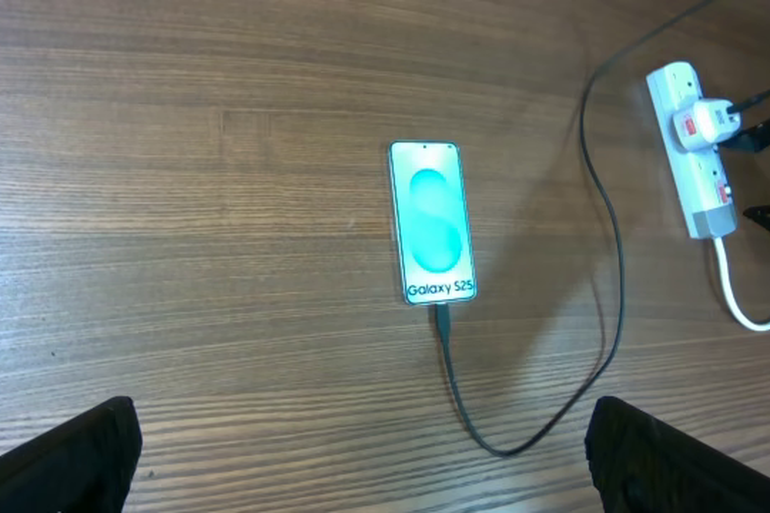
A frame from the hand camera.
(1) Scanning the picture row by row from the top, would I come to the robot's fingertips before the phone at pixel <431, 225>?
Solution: No.
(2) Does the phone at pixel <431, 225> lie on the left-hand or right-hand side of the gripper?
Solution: From what I can see, right.
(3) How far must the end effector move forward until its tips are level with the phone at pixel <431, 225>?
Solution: Something like 31 centimeters.
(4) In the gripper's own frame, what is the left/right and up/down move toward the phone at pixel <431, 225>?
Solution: You'd move 6 centimeters right and 8 centimeters down.
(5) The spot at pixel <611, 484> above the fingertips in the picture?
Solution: No.
